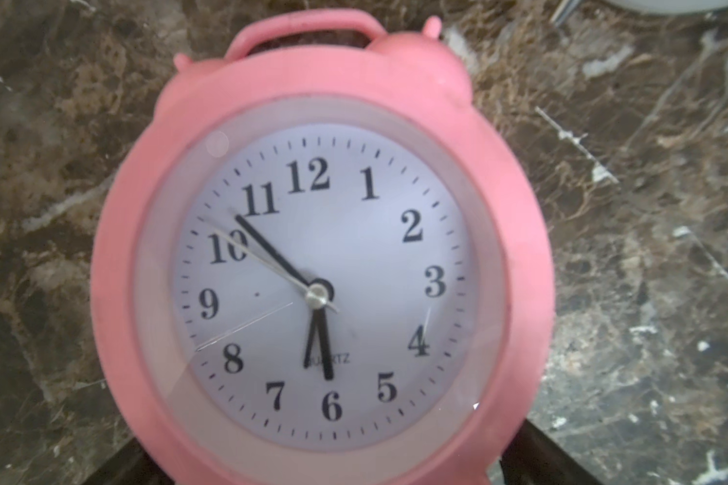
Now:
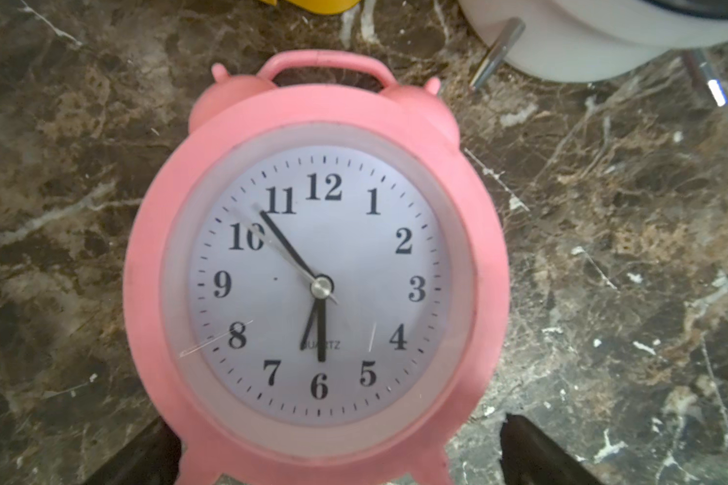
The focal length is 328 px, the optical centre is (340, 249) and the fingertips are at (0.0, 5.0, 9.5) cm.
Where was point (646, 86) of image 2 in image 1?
out of view
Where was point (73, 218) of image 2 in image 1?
[95, 202]
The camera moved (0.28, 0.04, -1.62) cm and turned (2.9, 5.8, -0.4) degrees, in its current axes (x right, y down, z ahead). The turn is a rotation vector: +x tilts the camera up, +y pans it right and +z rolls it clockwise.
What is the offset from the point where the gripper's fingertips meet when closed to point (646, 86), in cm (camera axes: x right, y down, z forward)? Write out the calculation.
In image 1: out of view, so can't triangulate
Estimated depth ≈ 13.3 cm
Right of the camera ≈ 12.5 cm
Down from the camera ≈ -6.2 cm
From the fingertips = (right, down, depth) − fingertips = (12.5, -6.2, 13.3) − (0.0, 5.0, 9.5) = (12.5, -11.2, 3.8) cm
Is that point where the fingertips would close? no
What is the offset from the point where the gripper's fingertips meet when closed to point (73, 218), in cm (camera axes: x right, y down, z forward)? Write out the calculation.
In image 1: (95, 202)
Lens distortion: small
Without the rotation = (95, 202) rotated by (-2.9, -5.8, 0.4) degrees = (41, 214)
Disparity in x = 41 − 73 = -32 px
Pixels from centre = 41 − 340 = -299 px
Depth = (focal length × move right − pixels from centre × move ahead) / disparity = (328 × 0.28 − (-299) × (-1.62)) / (-32) = (91.84 − 484.38) / (-32) = -392.54 / (-32) = 12.3 cm
Right of the camera = (x − centre x) × depth / focal length = (73 − 340) × 12.3 / 328 = -10.0 cm
Down from the camera = (y − centre y) × depth / focal length = (218 − 249) × 12.3 / 328 = -1.2 cm
From the fingertips = (right, down, depth) − fingertips = (-10.0, -1.2, 12.3) − (0.0, 5.0, 9.5) = (-10.0, -6.2, 2.8) cm
Is that point where the fingertips would close? no
